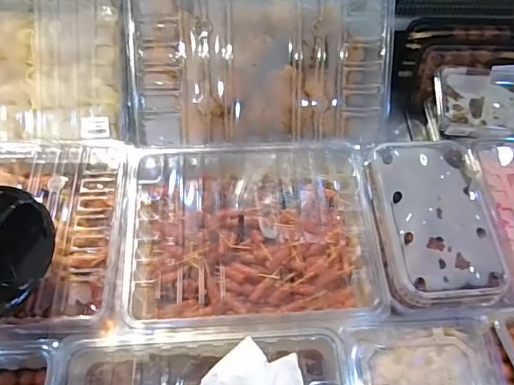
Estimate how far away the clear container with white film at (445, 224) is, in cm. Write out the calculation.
Opposite edges: (416, 142), (451, 307)
Actual span: about 24.1 cm
Span in the image = sqrt((451 - 416)^2 + (307 - 142)^2) = 169 px
Focal length: about 470 px
Distance = focal length * actual span / span in the image = 470 * 24.1 / 169 = 67.0 cm
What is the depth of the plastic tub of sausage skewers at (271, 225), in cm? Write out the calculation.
Opposite edges: (127, 234), (378, 236)
Actual span: about 36.7 cm
Span in the image = sqrt((378 - 127)^2 + (236 - 234)^2) = 251 px
Distance = focal length * actual span / span in the image = 470 * 36.7 / 251 = 68.7 cm
